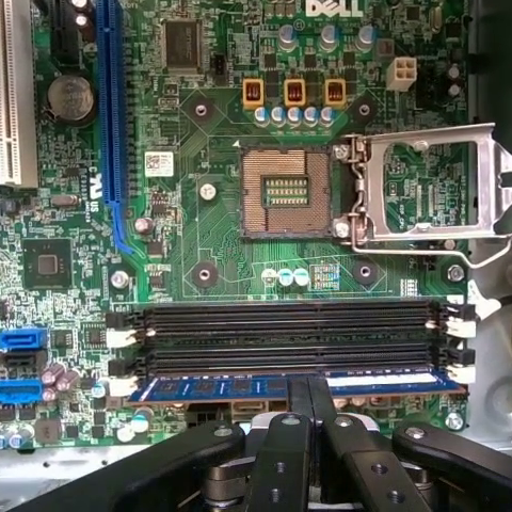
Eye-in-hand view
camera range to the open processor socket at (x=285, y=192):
19.5cm
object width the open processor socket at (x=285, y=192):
4.0cm
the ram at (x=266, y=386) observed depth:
18.1cm
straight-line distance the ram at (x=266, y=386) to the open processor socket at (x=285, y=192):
8.7cm
